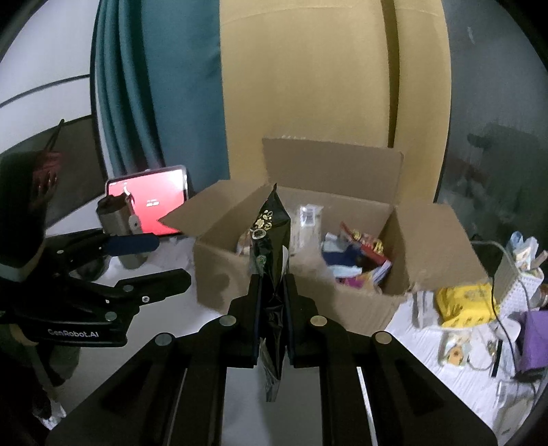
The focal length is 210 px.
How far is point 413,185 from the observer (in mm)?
307

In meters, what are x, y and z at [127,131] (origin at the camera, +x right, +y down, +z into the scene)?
(-0.411, -0.265, 0.461)

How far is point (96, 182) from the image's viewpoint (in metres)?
0.451

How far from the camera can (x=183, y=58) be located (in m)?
0.337

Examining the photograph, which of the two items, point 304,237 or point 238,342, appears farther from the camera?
point 304,237

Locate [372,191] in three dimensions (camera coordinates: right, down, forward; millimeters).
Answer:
(189, -60, 360)

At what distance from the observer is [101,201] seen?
0.325 m

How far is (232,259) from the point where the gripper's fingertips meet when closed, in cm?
12.8

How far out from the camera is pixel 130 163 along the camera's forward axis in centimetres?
50.8

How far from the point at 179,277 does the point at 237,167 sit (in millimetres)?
360

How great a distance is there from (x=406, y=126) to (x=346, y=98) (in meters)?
0.108

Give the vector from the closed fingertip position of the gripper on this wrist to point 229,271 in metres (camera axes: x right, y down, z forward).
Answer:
(-0.053, 0.021, 0.125)

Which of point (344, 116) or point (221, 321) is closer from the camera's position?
point (221, 321)

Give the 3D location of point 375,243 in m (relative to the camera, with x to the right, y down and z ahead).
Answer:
(0.171, 0.031, 0.314)

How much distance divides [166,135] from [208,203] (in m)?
0.247

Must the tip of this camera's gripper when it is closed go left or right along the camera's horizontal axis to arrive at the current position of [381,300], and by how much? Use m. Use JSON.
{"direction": "right", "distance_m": 0.111}

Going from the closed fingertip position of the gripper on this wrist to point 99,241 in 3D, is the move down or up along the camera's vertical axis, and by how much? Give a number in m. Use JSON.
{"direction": "up", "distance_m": 0.021}

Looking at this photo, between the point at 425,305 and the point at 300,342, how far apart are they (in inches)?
13.40

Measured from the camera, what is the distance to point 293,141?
0.363 m

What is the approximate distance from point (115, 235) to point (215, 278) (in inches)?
5.65

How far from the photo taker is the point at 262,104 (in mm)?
346

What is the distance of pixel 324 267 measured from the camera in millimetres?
293

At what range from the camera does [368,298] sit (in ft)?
0.617

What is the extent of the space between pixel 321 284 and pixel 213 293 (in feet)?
0.515

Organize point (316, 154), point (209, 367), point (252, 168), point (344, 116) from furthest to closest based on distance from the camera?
point (252, 168) → point (316, 154) → point (344, 116) → point (209, 367)

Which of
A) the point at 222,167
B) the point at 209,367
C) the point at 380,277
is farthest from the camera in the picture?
the point at 222,167
